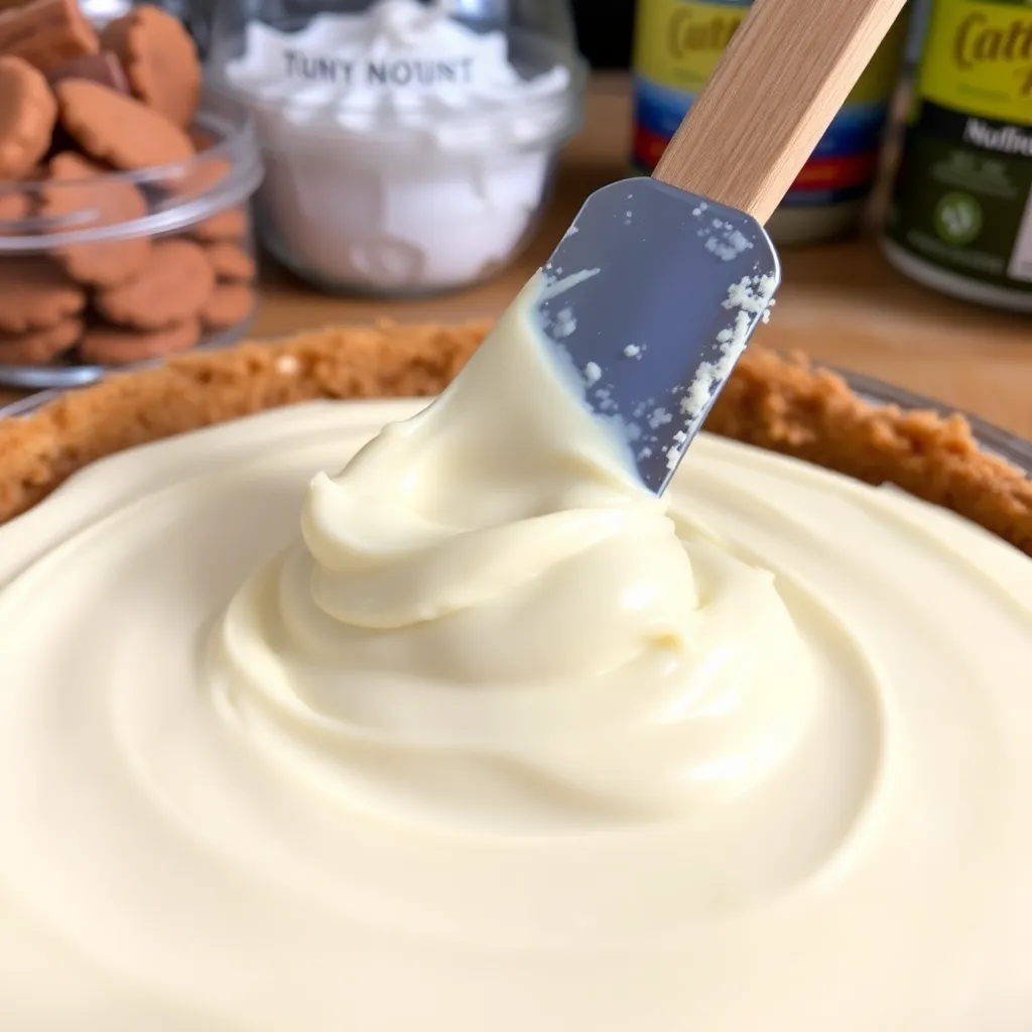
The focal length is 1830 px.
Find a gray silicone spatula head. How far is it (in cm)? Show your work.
Location: (656, 308)
Edge pixels: (644, 482), (665, 184)
Size in pixels = √((665 − 644)² + (482 − 184)²) = 299 px
Real size ≈ 6.0 cm
Depth = focal length × real size / size in pixels = 1830 × 6.0 / 299 = 36.7 cm
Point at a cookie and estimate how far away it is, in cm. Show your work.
Location: (119, 127)
Edge pixels: (53, 91), (185, 159)
Size in pixels = √((185 − 53)² + (159 − 91)²) = 148 px
Real size ≈ 4.5 cm
Depth = focal length × real size / size in pixels = 1830 × 4.5 / 148 = 55.6 cm
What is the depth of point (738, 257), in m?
0.363
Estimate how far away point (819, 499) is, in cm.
43.4
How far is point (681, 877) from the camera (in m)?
0.338
